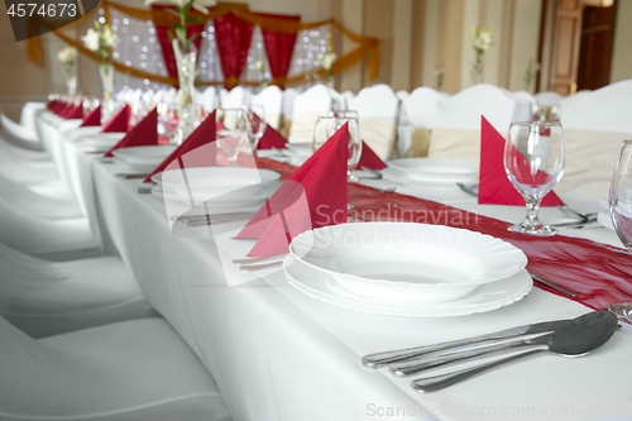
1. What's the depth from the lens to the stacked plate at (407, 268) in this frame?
100.3 centimetres
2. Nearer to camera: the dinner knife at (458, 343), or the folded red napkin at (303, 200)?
The dinner knife
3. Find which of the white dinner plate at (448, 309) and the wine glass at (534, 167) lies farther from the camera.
The wine glass
